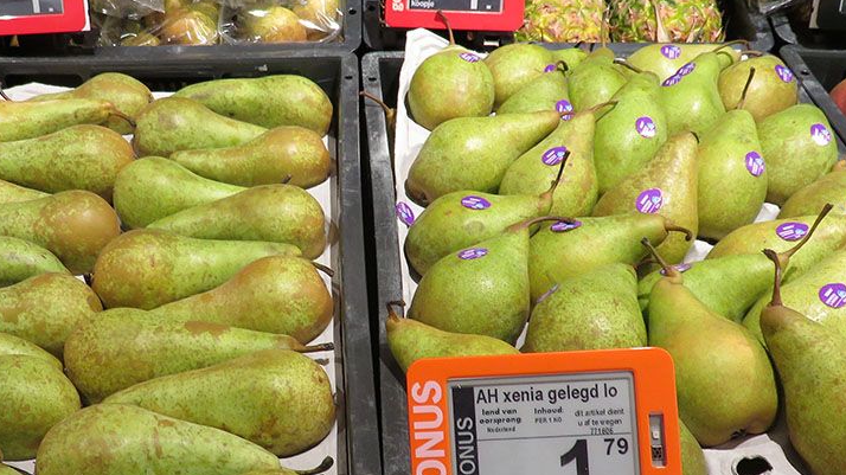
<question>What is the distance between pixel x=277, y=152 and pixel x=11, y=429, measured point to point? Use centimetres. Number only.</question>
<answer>25.7</answer>
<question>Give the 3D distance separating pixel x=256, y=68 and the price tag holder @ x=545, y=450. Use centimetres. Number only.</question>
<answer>45.5</answer>
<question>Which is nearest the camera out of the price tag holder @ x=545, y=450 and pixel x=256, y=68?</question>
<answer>price tag holder @ x=545, y=450</answer>
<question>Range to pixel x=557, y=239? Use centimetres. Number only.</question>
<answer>65.3</answer>
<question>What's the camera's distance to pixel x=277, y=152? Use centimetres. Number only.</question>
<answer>78.1</answer>
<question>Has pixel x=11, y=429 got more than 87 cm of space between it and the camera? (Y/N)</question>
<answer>N.</answer>
